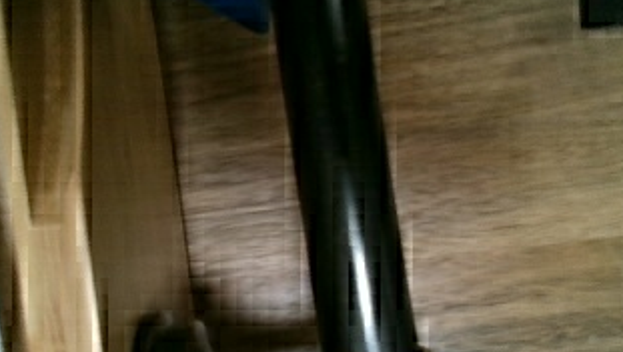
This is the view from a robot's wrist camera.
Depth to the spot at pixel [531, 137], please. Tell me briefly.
In camera coordinates, the spot at pixel [531, 137] has a depth of 8.1 inches.
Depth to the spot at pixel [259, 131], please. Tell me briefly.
From the viewpoint of this photo, the spot at pixel [259, 131] is 8.1 inches away.
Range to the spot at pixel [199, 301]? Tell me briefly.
From the lens, the spot at pixel [199, 301] is about 7.9 inches away.
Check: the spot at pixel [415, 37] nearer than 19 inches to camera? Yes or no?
Yes.
